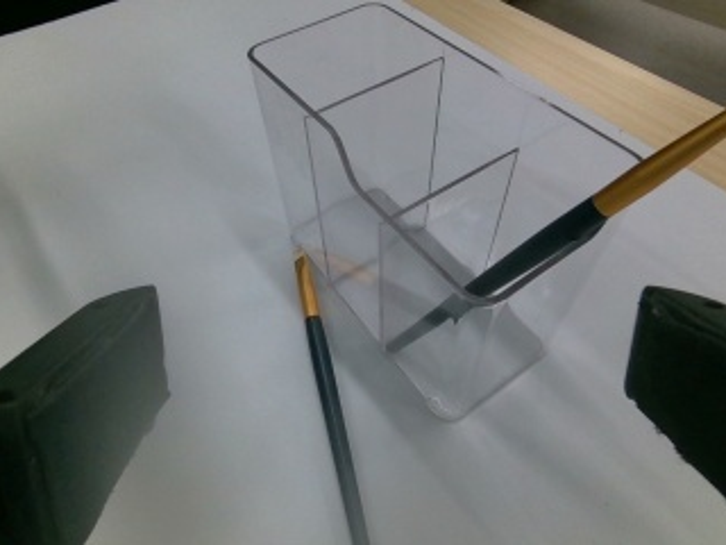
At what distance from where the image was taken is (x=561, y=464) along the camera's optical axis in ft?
0.606

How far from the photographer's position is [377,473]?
18.5 cm

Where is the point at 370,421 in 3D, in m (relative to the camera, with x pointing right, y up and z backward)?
(0.003, -0.059, -0.197)

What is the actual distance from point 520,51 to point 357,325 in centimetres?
29.8

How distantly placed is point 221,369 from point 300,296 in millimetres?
48

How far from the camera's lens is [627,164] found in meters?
0.140

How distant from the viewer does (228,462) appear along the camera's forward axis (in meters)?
0.189

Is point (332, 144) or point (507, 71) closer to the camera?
point (332, 144)

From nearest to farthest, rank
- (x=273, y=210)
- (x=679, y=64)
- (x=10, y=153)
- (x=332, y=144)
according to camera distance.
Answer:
(x=332, y=144), (x=273, y=210), (x=10, y=153), (x=679, y=64)

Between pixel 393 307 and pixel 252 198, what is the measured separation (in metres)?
0.136

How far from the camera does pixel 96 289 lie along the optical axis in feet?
0.794

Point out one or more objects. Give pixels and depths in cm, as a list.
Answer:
- holder (402, 214): 15.5 cm

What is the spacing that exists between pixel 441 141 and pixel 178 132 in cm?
19.3

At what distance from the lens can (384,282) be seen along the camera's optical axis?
17.2 cm

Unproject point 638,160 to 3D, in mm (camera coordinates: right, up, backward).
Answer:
(76, 31, -137)

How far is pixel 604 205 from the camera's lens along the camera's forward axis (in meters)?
0.127

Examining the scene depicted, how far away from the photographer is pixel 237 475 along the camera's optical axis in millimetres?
186
